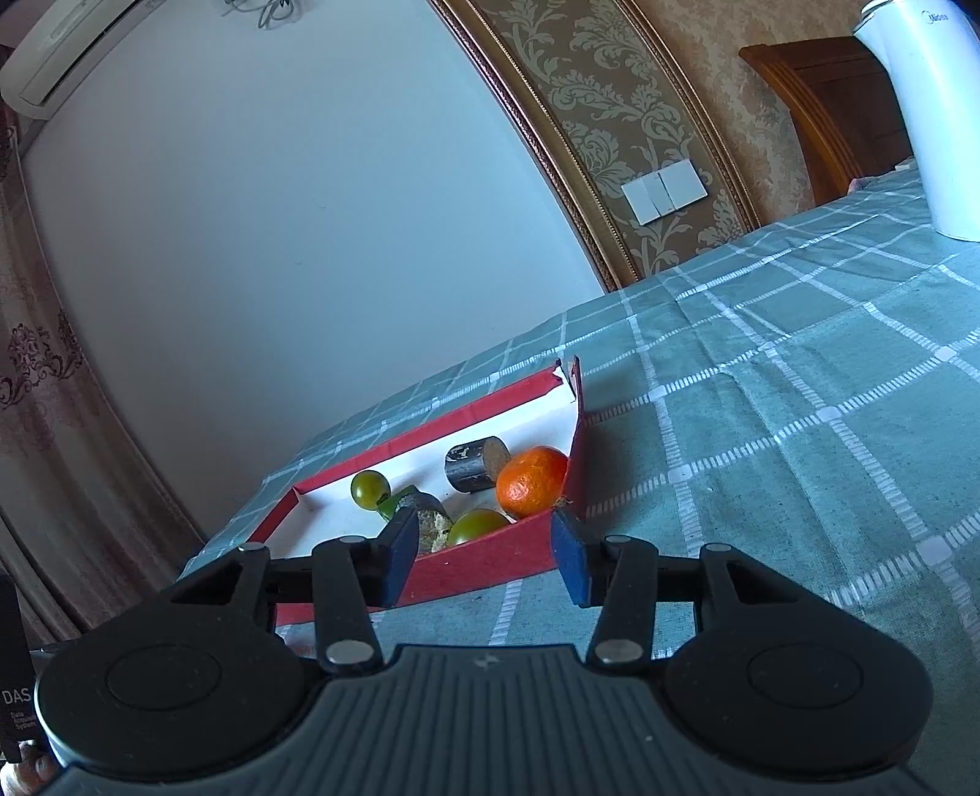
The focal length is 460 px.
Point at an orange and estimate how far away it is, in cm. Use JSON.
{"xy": [528, 482], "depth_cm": 23.4}
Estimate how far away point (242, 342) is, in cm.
96.2
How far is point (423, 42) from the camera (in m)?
0.741
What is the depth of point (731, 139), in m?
0.804
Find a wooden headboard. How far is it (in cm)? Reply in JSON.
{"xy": [811, 84], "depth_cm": 66.3}
